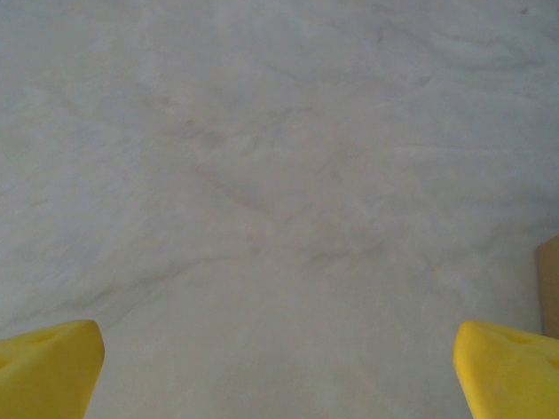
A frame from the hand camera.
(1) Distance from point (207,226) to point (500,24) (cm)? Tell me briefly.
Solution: Looks like 23.6 centimetres.
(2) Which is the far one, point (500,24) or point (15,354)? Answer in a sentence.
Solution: My answer is point (500,24).
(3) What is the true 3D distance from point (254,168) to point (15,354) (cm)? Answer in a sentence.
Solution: It comes to 11.5 centimetres.
